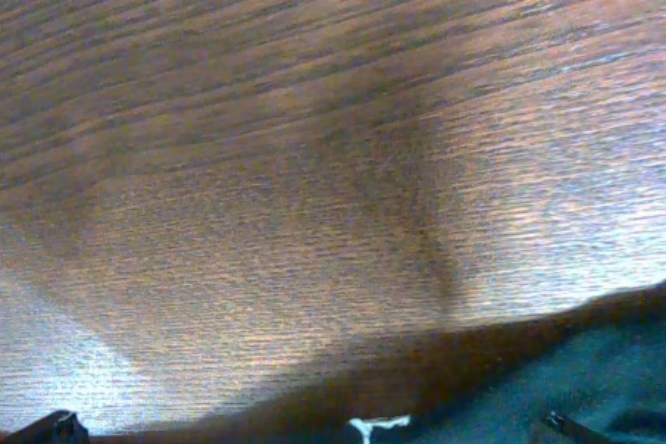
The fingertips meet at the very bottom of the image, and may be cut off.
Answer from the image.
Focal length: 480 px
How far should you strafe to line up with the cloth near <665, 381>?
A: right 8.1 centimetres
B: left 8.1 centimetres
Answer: A
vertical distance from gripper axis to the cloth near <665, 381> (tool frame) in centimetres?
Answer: Up 0.3 centimetres
